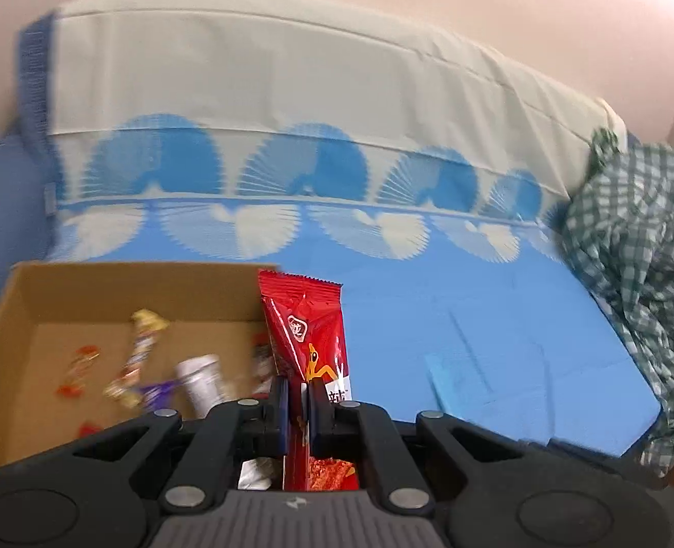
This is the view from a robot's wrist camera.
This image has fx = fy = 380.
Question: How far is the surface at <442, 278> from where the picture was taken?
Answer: 75.1 cm

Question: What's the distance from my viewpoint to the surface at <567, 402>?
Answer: 58.0 cm

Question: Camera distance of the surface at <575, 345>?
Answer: 70.6 cm

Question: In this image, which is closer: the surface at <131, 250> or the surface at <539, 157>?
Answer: the surface at <131, 250>

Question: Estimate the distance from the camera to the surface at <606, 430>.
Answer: 54.9 cm

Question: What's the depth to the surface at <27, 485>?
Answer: 4.4 cm

